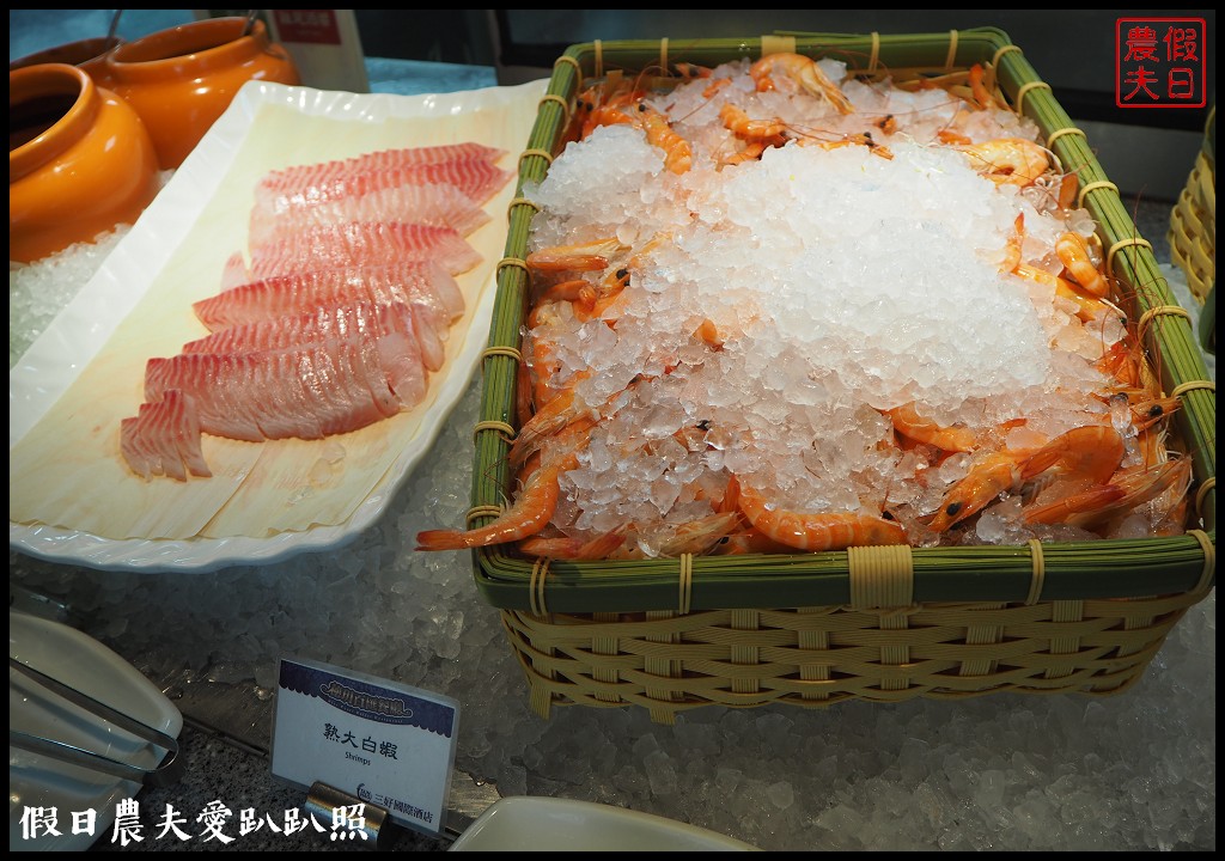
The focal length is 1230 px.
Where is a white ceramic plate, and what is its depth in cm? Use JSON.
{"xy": [159, 249], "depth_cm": 92.4}
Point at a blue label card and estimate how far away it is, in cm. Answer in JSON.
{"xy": [365, 742], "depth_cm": 62.9}
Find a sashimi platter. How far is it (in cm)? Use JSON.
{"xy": [269, 331], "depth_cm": 81.0}
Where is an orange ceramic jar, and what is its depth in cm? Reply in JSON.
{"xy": [69, 162], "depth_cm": 91.9}
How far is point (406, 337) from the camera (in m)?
0.79
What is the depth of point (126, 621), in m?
0.76
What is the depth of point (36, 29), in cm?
118.0
